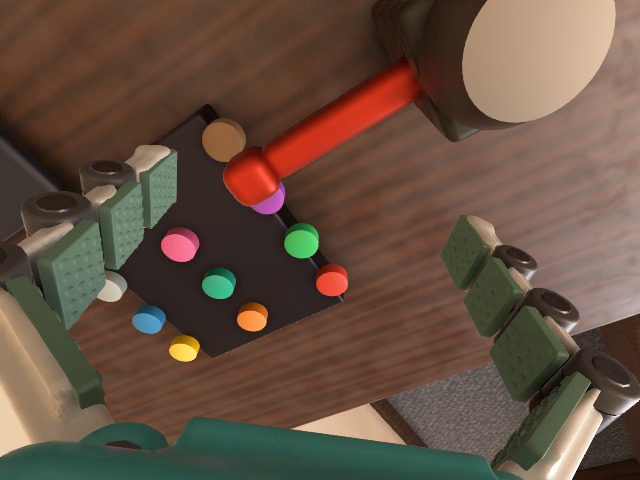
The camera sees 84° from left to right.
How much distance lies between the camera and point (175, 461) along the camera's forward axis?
0.130 feet

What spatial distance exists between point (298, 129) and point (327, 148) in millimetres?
19

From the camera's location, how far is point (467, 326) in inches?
16.00

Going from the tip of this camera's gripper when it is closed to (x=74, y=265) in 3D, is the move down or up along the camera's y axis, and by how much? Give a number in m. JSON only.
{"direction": "down", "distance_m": 0.020}

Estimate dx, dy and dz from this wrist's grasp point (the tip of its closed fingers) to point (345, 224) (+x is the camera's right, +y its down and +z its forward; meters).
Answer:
(0.024, -0.001, 0.184)

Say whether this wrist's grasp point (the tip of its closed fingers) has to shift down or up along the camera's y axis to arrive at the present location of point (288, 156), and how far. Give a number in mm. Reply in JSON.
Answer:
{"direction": "up", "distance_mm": 33}

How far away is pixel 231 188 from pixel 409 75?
11.3 cm

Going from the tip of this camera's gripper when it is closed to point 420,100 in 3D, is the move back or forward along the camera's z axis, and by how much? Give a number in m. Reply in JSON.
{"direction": "forward", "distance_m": 0.055}

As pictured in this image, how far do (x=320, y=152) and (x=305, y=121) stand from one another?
19mm

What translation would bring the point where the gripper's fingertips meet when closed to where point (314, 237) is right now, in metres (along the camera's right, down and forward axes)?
(-0.004, 0.012, 0.141)

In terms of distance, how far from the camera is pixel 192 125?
0.252m

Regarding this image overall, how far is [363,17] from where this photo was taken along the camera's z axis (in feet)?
0.796

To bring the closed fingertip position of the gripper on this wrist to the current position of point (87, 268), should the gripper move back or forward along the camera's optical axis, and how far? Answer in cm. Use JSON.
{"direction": "back", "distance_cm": 5.9}

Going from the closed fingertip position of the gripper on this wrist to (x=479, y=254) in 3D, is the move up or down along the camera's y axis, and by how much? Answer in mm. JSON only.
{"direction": "down", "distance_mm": 19}

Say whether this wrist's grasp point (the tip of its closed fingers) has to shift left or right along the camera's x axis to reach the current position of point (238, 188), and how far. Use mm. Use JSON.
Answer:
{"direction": "left", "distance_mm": 47}

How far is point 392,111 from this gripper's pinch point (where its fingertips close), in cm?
7.8

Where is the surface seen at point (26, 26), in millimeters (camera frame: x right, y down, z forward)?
(-204, -148, 248)

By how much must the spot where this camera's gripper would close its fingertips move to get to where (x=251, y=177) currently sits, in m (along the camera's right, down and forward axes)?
(-0.038, -0.021, 0.051)

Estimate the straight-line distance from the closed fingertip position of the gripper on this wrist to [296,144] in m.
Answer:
0.064

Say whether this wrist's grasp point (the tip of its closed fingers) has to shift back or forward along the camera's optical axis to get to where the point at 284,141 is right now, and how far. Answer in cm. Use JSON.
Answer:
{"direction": "forward", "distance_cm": 5.1}
